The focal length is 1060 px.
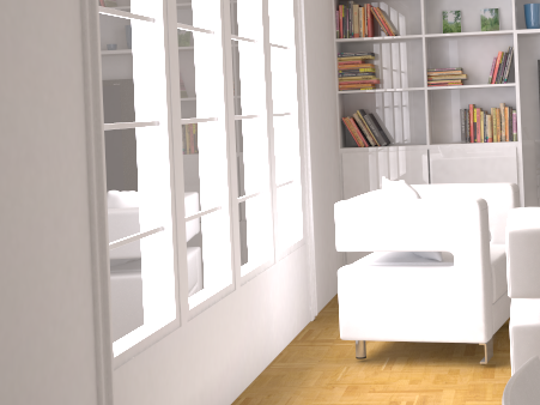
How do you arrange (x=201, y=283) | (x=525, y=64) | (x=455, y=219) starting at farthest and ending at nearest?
(x=525, y=64) > (x=455, y=219) > (x=201, y=283)

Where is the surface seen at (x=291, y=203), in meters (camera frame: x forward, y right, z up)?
(6.53, 0.13, 0.00)

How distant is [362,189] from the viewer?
7.86 meters

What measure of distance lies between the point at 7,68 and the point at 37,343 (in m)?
0.78

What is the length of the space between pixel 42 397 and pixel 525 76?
18.0ft

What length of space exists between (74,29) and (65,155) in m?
0.40

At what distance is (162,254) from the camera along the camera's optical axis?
4.29 meters

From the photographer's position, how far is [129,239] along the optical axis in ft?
12.9

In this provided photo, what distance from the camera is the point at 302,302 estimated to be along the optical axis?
653 centimetres

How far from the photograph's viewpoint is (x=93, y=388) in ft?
11.5

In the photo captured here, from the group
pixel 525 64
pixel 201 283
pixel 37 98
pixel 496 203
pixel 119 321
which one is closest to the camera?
pixel 37 98

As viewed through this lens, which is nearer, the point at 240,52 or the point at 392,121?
the point at 240,52

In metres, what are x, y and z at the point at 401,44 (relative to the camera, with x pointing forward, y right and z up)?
(7.98, 1.00, 1.20)

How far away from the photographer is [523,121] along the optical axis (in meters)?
7.82

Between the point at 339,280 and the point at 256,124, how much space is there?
956mm

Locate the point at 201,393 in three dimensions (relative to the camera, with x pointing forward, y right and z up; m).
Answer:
(4.59, -0.27, -0.79)

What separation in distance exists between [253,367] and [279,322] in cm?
59

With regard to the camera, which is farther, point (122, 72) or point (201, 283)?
point (201, 283)

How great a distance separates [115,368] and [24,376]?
66 cm

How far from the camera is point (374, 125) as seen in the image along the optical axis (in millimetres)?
7852

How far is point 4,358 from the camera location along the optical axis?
2953 mm

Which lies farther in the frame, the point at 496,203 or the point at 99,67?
the point at 496,203

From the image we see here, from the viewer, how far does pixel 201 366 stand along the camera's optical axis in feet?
15.1
